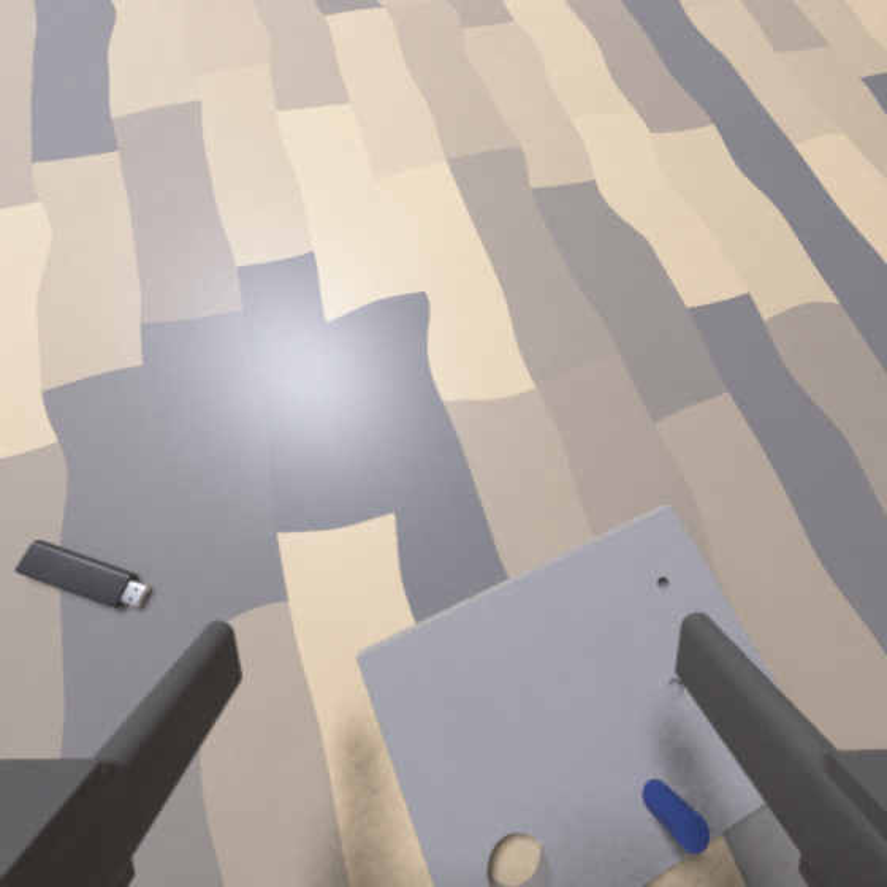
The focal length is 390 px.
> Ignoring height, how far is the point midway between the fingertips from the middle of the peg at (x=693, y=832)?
9 centimetres
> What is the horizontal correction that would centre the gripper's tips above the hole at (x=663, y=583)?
9 centimetres
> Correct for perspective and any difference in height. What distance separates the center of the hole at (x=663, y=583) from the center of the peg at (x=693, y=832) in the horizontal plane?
7 centimetres
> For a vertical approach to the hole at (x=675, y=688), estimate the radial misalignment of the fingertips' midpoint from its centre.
9 centimetres
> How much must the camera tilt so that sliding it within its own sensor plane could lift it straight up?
73 deg
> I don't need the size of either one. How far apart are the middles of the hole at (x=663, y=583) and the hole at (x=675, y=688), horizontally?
4 centimetres
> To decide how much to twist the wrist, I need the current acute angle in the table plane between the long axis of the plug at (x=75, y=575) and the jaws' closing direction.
19 deg
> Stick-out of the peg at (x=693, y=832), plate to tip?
2 centimetres
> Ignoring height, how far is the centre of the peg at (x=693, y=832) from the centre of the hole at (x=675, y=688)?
4 centimetres
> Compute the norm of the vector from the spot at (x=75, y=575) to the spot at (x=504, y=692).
17 centimetres
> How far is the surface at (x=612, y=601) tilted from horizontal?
0 deg
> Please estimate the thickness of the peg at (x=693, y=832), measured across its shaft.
1 centimetre
